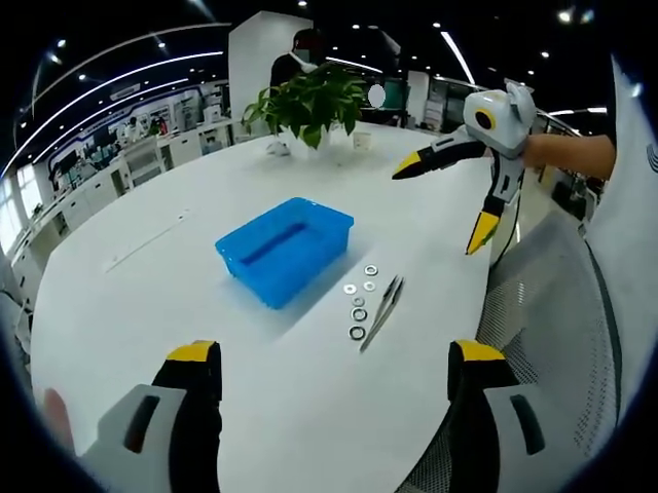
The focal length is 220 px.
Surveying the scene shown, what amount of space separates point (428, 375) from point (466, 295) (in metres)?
0.14

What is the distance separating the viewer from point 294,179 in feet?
1.86

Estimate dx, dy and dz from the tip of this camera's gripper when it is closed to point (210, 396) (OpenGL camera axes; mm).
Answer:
(-55, -4, 52)

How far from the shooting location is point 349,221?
31.6cm

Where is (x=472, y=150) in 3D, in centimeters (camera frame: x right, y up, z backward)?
(17.4, 12.2, -21.1)

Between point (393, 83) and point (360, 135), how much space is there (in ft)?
3.85

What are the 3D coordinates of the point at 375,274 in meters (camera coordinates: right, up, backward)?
(0.060, -0.038, -0.301)

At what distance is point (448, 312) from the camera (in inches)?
9.67

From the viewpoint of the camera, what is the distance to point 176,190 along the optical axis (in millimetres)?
551

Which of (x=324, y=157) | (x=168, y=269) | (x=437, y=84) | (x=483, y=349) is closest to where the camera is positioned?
(x=483, y=349)

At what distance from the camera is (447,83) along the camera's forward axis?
4.10 meters

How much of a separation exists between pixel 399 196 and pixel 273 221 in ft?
1.02

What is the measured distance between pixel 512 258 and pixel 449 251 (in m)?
0.12

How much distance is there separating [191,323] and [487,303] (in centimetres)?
45.1

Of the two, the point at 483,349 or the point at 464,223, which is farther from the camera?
the point at 464,223

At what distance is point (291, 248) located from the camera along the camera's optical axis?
338mm

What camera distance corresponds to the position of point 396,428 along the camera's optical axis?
143 mm

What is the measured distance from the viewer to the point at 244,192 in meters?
0.51

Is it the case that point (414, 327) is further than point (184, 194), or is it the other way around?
point (184, 194)

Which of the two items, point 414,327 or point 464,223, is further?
point 464,223

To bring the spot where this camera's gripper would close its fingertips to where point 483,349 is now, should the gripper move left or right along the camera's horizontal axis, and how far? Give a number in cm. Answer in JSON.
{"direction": "right", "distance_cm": 7.1}

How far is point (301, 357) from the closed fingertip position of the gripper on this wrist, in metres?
0.11

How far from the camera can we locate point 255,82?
8.576 feet

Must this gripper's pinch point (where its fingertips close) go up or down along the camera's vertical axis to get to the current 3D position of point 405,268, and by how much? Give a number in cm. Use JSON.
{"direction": "up", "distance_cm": 2.7}

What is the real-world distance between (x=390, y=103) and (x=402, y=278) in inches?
69.03

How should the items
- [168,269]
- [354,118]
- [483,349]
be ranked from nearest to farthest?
[483,349] < [168,269] < [354,118]

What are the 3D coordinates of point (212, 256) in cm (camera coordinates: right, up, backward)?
(-20.2, -1.4, -32.3)
